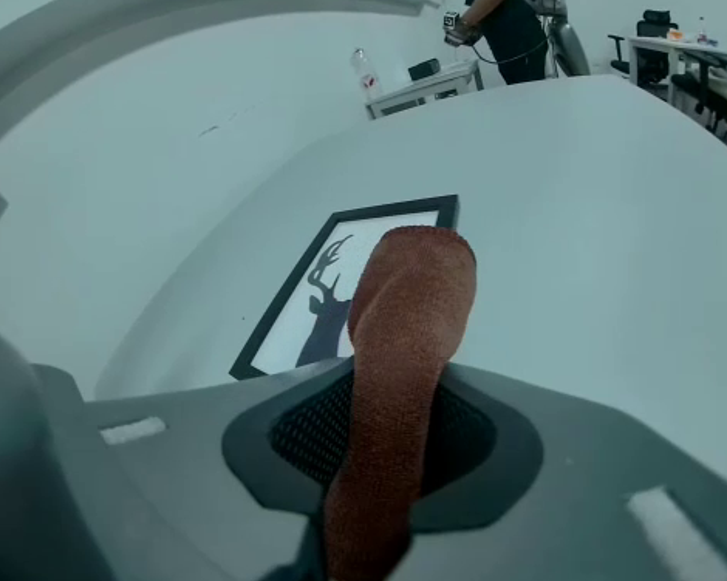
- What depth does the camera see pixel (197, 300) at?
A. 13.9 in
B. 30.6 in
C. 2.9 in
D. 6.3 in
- A. 13.9 in
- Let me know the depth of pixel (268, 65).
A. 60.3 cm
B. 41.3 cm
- A. 60.3 cm
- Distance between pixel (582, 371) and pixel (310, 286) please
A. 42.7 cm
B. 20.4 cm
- B. 20.4 cm
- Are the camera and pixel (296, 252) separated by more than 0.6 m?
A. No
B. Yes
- A. No
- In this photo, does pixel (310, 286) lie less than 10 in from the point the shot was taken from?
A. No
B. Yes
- B. Yes
